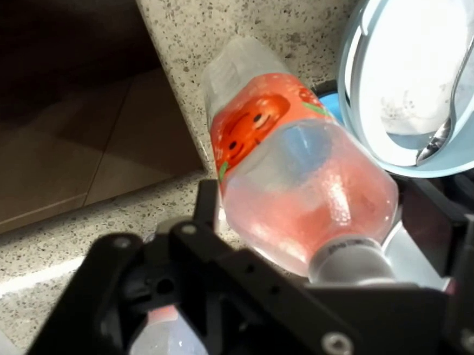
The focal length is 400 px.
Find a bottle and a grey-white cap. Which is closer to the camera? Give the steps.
Bottle: at (310, 194), depth ≈ 18.2 cm
Grey-white cap: at (348, 262), depth ≈ 16.0 cm
Comparison: 16.0 < 18.2
Closer: grey-white cap
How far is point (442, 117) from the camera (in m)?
0.39
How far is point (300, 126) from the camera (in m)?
0.20
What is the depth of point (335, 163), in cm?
18.5
